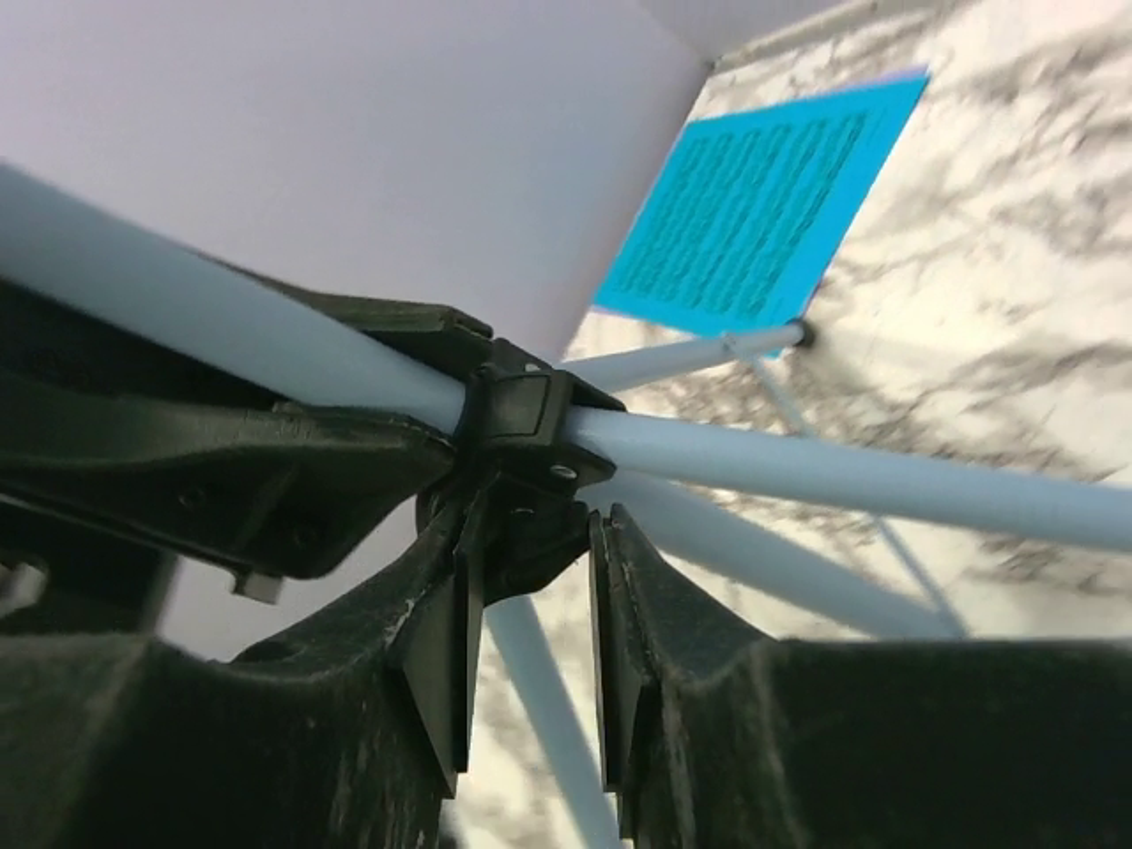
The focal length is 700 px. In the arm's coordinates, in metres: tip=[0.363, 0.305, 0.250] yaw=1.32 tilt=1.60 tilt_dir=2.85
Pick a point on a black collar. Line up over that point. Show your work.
Black collar: pixel (522, 427)
Spot straight below the gripper: (544, 520)
Offset right in the picture ≈ 0.013 m, ignoring height (the point only appears left of the landing spot because of the viewpoint)
Offset up in the picture ≈ 0.010 m
Picture right, in the arm's axes = (cos(yaw), sin(yaw)) = (cos(1.32), sin(1.32)) = (0.248, 0.969)
Picture up, in the arm's axes = (-sin(yaw), cos(yaw)) = (-0.969, 0.248)
Move = offset right × picture right + offset up × picture up = 0.013 × (0.248, 0.969) + 0.010 × (-0.969, 0.248) = (-0.006, 0.015) m
New position = tip + move = (0.363, 0.305) + (-0.006, 0.015) = (0.357, 0.320) m
Length of the move = √((-0.006)² + 0.015²) = 0.016 m
Lined up before the move (within 0.02 m)? 0.016 < 0.02, so yes
